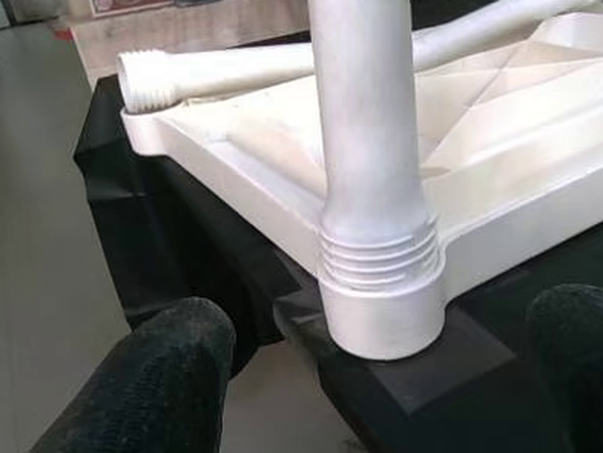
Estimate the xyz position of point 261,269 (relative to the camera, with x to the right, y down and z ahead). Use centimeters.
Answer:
(-2.1, 2.3, 33.9)

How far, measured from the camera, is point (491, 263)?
10.92 inches

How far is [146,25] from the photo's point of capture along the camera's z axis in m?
1.264

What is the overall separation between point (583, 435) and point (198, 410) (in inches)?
1.99

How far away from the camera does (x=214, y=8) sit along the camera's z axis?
1308mm

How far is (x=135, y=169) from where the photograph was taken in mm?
790

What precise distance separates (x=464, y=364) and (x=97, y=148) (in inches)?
25.28

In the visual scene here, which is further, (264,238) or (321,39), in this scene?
(264,238)

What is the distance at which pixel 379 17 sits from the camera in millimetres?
199

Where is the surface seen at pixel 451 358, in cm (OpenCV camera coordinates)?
(6.3, 5.5, 25.5)

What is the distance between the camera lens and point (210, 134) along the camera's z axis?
45.7 centimetres

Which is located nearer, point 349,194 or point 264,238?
point 349,194

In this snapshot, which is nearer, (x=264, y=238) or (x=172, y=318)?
(x=172, y=318)

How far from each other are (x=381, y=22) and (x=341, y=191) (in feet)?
0.206

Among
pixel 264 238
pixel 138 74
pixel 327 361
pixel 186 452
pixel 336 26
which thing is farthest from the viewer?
pixel 138 74

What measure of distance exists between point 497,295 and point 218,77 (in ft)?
0.976

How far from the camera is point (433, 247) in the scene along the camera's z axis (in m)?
0.239

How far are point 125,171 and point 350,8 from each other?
640mm

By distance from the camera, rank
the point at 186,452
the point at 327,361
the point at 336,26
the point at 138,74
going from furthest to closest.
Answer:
the point at 138,74
the point at 327,361
the point at 336,26
the point at 186,452

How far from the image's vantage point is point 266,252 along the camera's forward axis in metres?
0.353

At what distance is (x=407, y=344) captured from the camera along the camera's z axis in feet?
0.811

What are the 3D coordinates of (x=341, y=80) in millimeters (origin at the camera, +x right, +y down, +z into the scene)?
(14, -49, 211)
